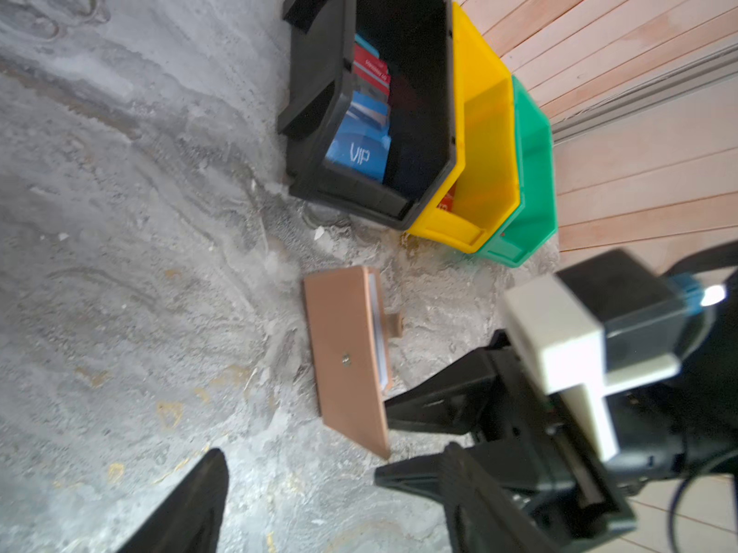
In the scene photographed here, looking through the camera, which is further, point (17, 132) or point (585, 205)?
point (585, 205)

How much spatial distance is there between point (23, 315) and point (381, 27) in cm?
33.0

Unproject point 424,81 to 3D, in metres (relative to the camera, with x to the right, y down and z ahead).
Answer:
(0.045, -0.158, 0.282)

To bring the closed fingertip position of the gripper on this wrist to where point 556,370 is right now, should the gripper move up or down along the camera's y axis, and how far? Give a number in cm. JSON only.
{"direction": "up", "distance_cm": 2.3}

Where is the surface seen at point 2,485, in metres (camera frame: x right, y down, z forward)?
(-0.160, 0.086, 0.114)

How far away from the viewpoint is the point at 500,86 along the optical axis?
0.362 m

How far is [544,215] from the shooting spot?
0.436 metres

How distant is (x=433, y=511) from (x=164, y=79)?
417mm

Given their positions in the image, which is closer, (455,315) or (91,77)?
(91,77)

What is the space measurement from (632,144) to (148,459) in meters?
0.932

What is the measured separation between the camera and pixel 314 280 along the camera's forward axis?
22.1cm

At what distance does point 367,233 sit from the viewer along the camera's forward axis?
0.293 metres

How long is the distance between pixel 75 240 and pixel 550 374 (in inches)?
8.62

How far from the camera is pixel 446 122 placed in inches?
10.26

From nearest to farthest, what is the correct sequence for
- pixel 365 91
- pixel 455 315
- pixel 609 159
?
pixel 365 91 < pixel 455 315 < pixel 609 159

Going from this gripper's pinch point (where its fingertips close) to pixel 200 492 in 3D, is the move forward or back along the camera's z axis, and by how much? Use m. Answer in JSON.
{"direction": "back", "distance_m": 0.022}

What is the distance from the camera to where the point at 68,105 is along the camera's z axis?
0.473 ft

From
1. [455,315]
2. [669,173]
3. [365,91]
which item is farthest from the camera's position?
[669,173]

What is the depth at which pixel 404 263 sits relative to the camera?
0.328 meters

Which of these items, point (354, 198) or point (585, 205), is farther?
point (585, 205)

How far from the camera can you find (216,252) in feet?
0.626

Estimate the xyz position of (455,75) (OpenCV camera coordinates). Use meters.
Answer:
(0.069, -0.154, 0.269)

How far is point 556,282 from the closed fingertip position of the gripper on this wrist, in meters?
0.103

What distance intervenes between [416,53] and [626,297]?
26.6cm

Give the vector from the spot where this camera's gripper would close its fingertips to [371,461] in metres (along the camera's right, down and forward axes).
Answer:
(0.013, 0.098, 0.178)

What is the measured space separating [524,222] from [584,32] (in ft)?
1.200

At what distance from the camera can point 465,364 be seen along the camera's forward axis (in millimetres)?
190
